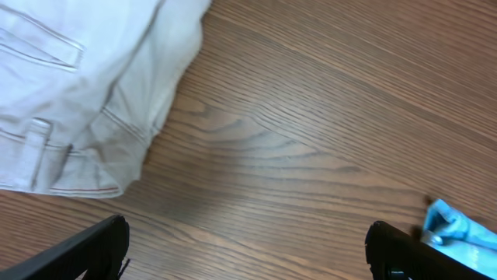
**Looking at the gripper, is the blue cloth at (454, 234) off to its left or its right?**
right

**Please tell me the depth of the blue cloth at (454, 234) as seen from the camera. I need it in cm. Roughly is fine.**
28 centimeters

**How far above or below the gripper's pointing line is the blue cloth at (454, 234) in the wrist camera image? I need it in cm. Roughly is fine.**
down 15 centimeters

